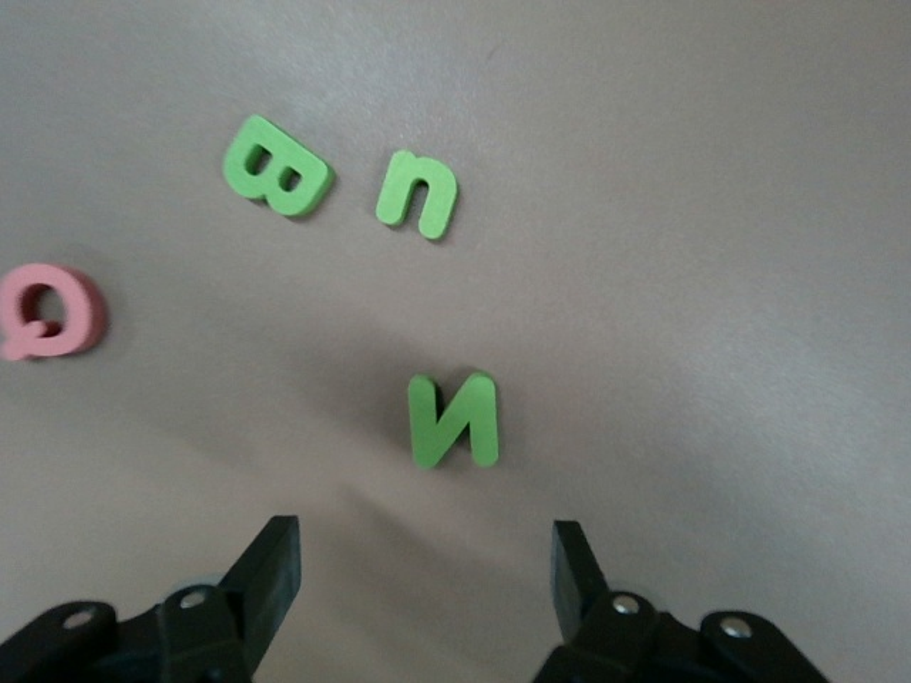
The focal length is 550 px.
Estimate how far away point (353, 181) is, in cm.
18.5
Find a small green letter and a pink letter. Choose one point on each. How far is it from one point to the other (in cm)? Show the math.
Small green letter: at (258, 177), depth ≈ 17.9 cm
Pink letter: at (33, 337), depth ≈ 19.0 cm
Difference across the image ≈ 9.8 cm
Depth difference = 19.0 − 17.9 = 1.1 cm
Total distance = √(difference across the image² + depth difference²) = √(9.8² + 1.1²) = 9.9 cm
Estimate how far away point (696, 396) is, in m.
0.194
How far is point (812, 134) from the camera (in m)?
0.178
